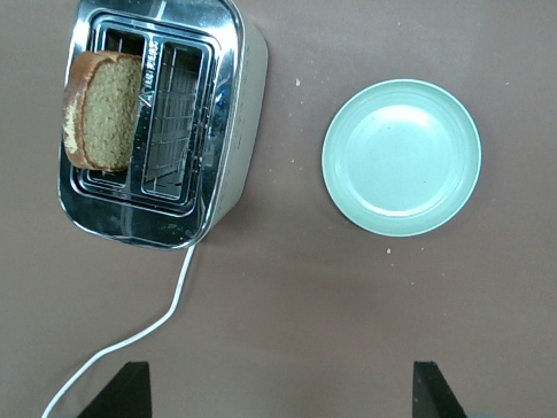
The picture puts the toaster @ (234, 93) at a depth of 0.401 meters.
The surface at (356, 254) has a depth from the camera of 0.604 meters.
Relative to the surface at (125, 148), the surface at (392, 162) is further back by 0.139 meters.
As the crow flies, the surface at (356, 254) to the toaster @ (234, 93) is 0.300 meters.
